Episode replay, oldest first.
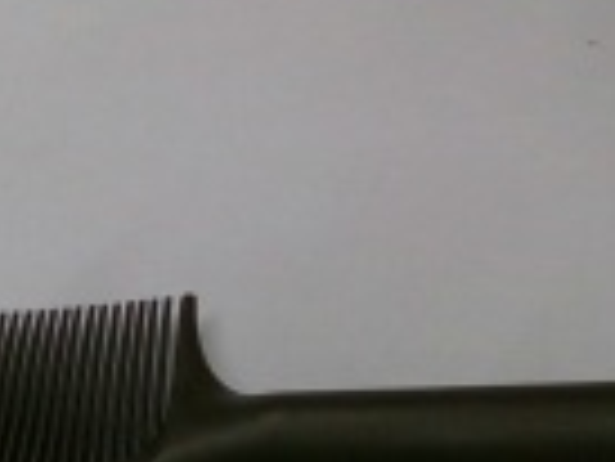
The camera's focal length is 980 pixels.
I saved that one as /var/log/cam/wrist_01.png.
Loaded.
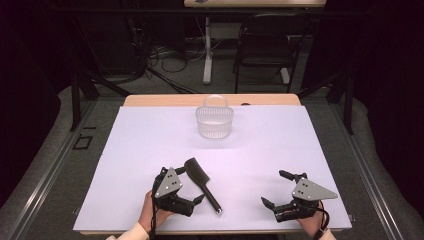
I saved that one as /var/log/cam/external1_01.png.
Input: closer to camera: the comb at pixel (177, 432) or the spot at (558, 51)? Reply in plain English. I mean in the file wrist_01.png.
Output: Closer: the comb at pixel (177, 432)
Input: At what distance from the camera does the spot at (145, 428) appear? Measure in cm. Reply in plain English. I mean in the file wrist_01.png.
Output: Roughly 18.0 cm.
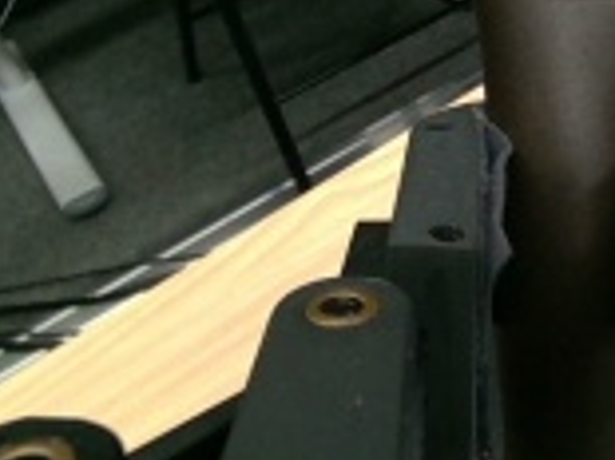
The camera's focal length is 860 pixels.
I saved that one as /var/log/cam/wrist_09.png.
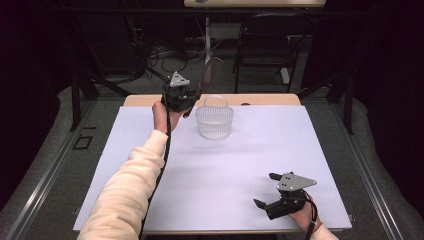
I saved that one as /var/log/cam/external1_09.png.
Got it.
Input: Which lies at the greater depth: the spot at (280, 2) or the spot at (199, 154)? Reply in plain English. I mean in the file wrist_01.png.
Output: The spot at (280, 2), it's more distant.
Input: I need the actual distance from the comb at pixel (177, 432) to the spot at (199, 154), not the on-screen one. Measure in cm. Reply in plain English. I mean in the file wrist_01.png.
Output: Somewhere around 8.2 cm.
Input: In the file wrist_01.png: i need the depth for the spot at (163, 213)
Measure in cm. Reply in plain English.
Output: Maybe 22.5 cm.
